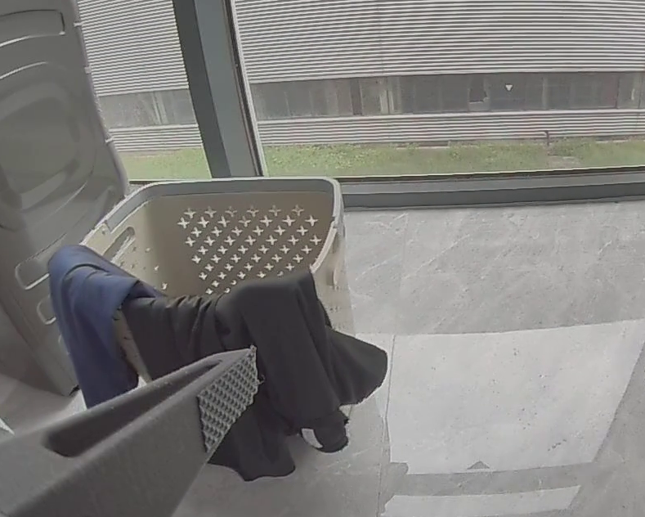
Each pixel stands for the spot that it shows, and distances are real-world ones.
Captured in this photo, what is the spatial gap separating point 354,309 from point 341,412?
15.31 inches

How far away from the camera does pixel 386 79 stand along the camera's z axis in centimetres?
106.1

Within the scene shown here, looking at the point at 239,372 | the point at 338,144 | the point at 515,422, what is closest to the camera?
the point at 239,372

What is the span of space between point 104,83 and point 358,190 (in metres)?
0.88

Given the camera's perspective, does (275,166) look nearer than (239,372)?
No

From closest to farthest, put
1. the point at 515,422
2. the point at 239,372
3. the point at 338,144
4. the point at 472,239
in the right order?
the point at 239,372, the point at 515,422, the point at 472,239, the point at 338,144

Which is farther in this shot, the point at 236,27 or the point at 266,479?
the point at 236,27

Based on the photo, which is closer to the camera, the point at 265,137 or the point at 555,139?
the point at 555,139

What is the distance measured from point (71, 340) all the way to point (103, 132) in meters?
0.49

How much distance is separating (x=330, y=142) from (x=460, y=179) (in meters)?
0.40

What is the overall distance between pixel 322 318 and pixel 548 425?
426mm

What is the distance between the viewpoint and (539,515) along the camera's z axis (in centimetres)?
52.8

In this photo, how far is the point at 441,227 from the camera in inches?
43.29

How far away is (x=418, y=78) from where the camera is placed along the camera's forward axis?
1.04m

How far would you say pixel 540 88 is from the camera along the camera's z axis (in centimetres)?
96.9

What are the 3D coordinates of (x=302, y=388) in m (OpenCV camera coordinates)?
(-0.026, 0.155, 0.527)

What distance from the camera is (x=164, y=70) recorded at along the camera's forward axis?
1.18 meters

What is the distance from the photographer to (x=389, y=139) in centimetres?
117.1

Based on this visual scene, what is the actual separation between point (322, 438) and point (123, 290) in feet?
0.98

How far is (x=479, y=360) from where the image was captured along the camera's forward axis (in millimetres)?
760

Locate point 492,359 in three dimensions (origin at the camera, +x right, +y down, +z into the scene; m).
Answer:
(0.300, 0.197, 0.755)

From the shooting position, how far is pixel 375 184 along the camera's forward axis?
1236 millimetres

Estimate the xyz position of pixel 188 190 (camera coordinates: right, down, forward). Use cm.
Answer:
(-23.2, -10.9, 73.9)
